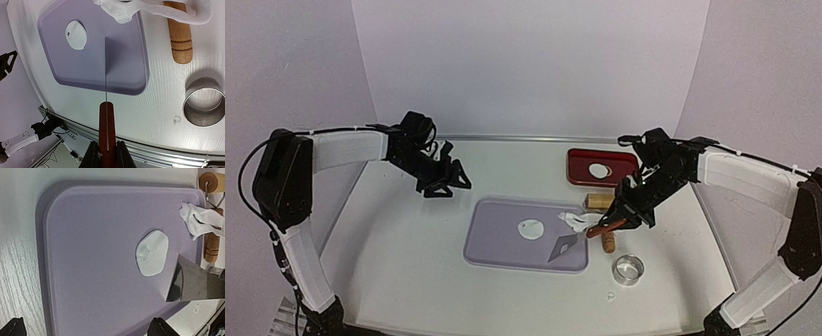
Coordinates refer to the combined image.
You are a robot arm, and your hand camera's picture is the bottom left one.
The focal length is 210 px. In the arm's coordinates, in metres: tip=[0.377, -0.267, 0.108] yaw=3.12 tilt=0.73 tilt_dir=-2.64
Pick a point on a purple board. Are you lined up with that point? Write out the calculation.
Purple board: pixel (95, 244)
Going straight down, the gripper lands at: (17, 269)
Error right in the picture ≈ 0.086 m
Error up in the picture ≈ 0.014 m
Picture right, in the arm's axes = (cos(yaw), sin(yaw)) = (cos(3.12), sin(3.12)) = (-1.000, 0.022)
Picture up, in the arm's axes = (-sin(yaw), cos(yaw)) = (-0.022, -1.000)
Move = error right × picture right + error up × picture up = 0.086 × (-1.000, 0.022) + 0.014 × (-0.022, -1.000) = (-0.086, -0.012) m
Goal = tip + move = (0.377, -0.267) + (-0.086, -0.012) = (0.291, -0.279) m
Distance to move = √((-0.086)² + (-0.012)²) = 0.087 m
Lined up (within 0.02 m)? 0.087 ≥ 0.02, so no
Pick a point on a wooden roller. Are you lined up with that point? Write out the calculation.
Wooden roller: pixel (215, 182)
Going straight down, the gripper lands at: (17, 269)
Error right in the picture ≈ 0.328 m
Error up in the picture ≈ 0.095 m
Picture right, in the arm's axes = (cos(yaw), sin(yaw)) = (cos(3.12), sin(3.12)) = (-1.000, 0.022)
Picture up, in the arm's axes = (-sin(yaw), cos(yaw)) = (-0.022, -1.000)
Move = error right × picture right + error up × picture up = 0.328 × (-1.000, 0.022) + 0.095 × (-0.022, -1.000) = (-0.330, -0.088) m
Goal = tip + move = (0.377, -0.267) + (-0.330, -0.088) = (0.047, -0.355) m
Distance to move = √((-0.330)² + (-0.088)²) = 0.342 m
Lined up (within 0.02 m)? 0.342 ≥ 0.02, so no
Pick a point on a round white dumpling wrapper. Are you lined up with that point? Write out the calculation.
Round white dumpling wrapper: pixel (152, 253)
Going straight down, the gripper lands at: (17, 269)
Error right in the picture ≈ 0.182 m
Error up in the picture ≈ -0.013 m, ignoring height (the point only appears above the landing spot because of the viewpoint)
Picture right, in the arm's axes = (cos(yaw), sin(yaw)) = (cos(3.12), sin(3.12)) = (-1.000, 0.022)
Picture up, in the arm's axes = (-sin(yaw), cos(yaw)) = (-0.022, -1.000)
Move = error right × picture right + error up × picture up = 0.182 × (-1.000, 0.022) + (-0.013) × (-0.022, -1.000) = (-0.182, 0.017) m
Goal = tip + move = (0.377, -0.267) + (-0.182, 0.017) = (0.195, -0.250) m
Distance to move = √((-0.182)² + 0.017²) = 0.183 m
Lined up (within 0.02 m)? 0.183 ≥ 0.02, so no
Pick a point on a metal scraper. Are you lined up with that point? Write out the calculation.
Metal scraper: pixel (199, 283)
Going straight down, the gripper lands at: (17, 269)
Error right in the picture ≈ 0.274 m
Error up in the picture ≈ -0.077 m
Picture right, in the arm's axes = (cos(yaw), sin(yaw)) = (cos(3.12), sin(3.12)) = (-1.000, 0.022)
Picture up, in the arm's axes = (-sin(yaw), cos(yaw)) = (-0.022, -1.000)
Move = error right × picture right + error up × picture up = 0.274 × (-1.000, 0.022) + (-0.077) × (-0.022, -1.000) = (-0.272, 0.083) m
Goal = tip + move = (0.377, -0.267) + (-0.272, 0.083) = (0.105, -0.184) m
Distance to move = √((-0.272)² + 0.083²) = 0.284 m
Lined up (within 0.02 m)? 0.284 ≥ 0.02, so no
